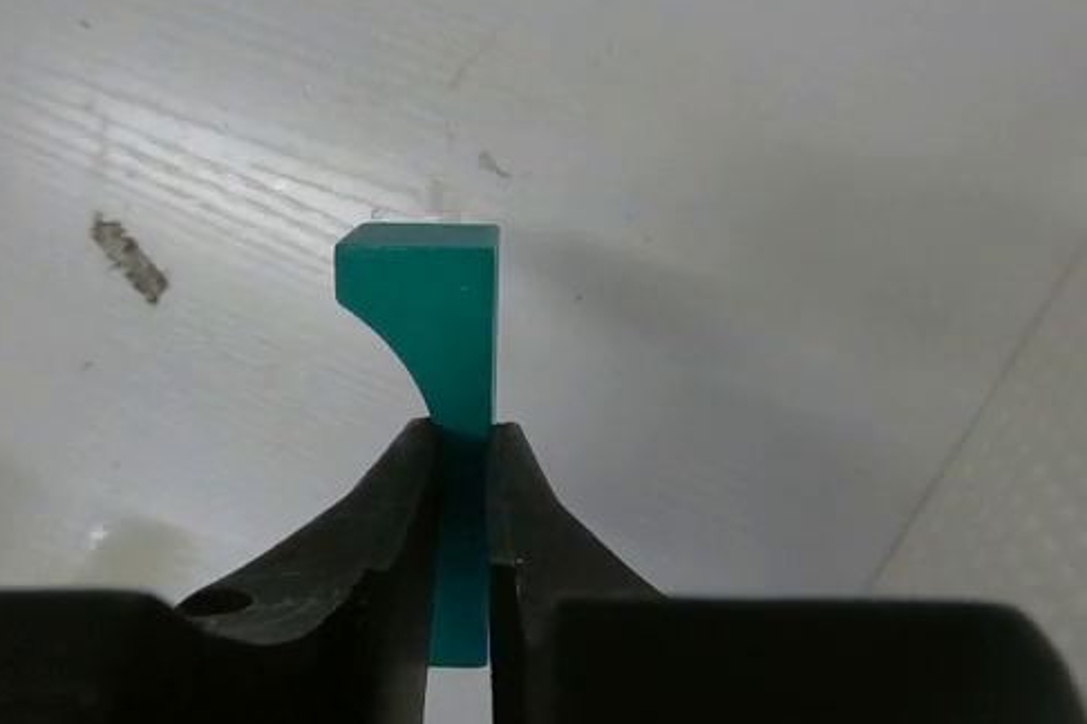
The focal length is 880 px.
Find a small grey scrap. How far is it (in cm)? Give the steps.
Location: (126, 258)
Endpoints: (94, 218), (161, 296)
Span in the image = √((161 - 94)² + (296 - 218)²) = 103 px
Physical span ≈ 3.2 cm
Depth = focal length × physical span / span in the image = 880 × 3.2 / 103 = 27.3 cm
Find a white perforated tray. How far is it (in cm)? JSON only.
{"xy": [1083, 470], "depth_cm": 20.8}
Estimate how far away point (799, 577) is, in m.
0.268
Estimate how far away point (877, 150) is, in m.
0.254
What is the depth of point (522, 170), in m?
0.261
